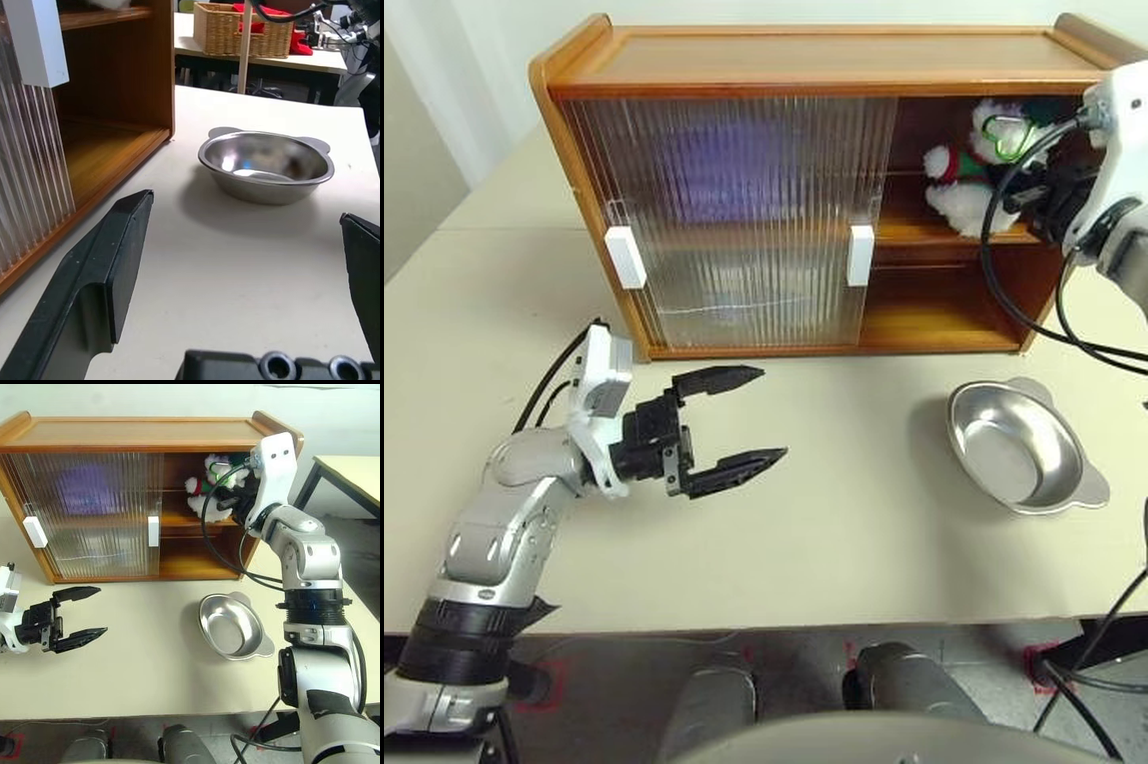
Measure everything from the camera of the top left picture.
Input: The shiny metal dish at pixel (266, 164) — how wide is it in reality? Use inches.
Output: 5.3
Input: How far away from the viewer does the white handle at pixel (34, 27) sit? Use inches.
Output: 7.2
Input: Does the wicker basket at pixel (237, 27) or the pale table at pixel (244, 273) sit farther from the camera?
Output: wicker basket
